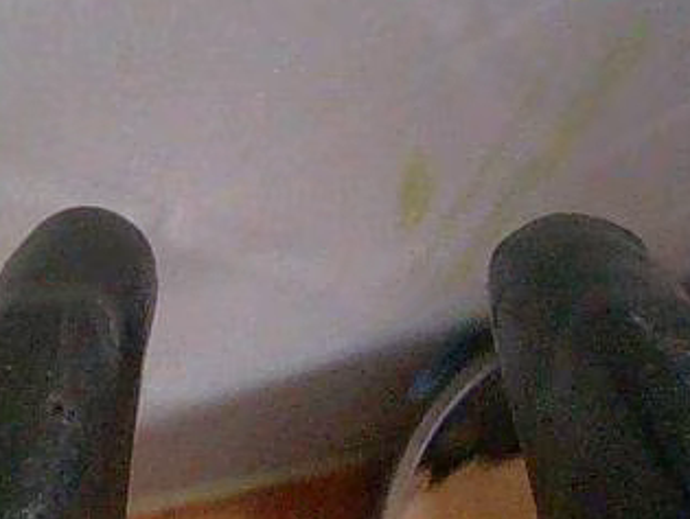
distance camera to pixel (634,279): 3 inches
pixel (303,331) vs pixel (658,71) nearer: Pixel (658,71)
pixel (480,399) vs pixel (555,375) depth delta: 14 inches
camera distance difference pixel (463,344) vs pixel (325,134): 8 inches
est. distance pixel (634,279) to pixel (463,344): 13 inches
